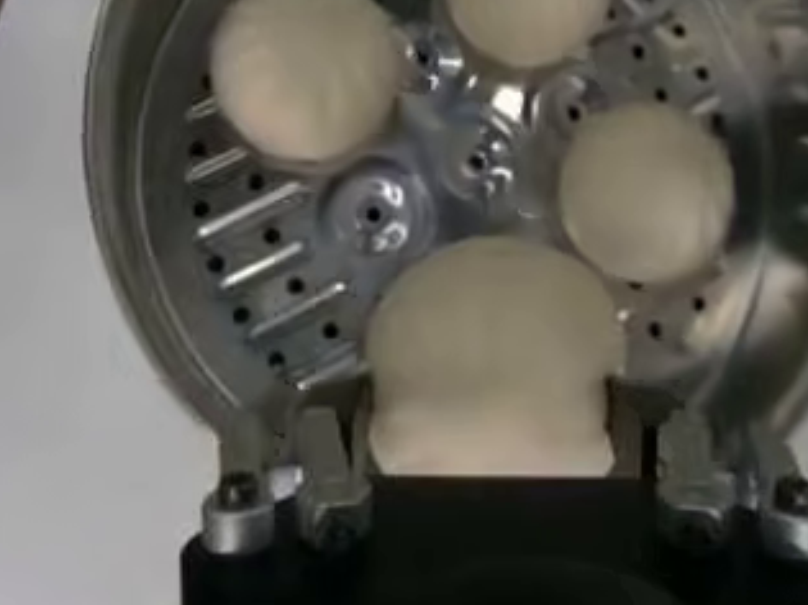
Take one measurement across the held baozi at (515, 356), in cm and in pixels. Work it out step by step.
True size ≈ 7.2 cm
Edge pixels: (368, 356), (622, 356)
Size in pixels = 622 - 368 = 254 px
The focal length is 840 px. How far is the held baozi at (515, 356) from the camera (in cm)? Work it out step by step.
Depth = focal length * true size / size in pixels = 840 * 7.2 / 254 = 23.8 cm
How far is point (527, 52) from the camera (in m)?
0.359
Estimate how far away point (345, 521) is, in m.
0.145
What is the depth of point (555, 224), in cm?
36.6
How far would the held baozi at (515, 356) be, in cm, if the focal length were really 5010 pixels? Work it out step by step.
Depth = focal length * true size / size in pixels = 5010 * 7.2 / 254 = 142.0 cm
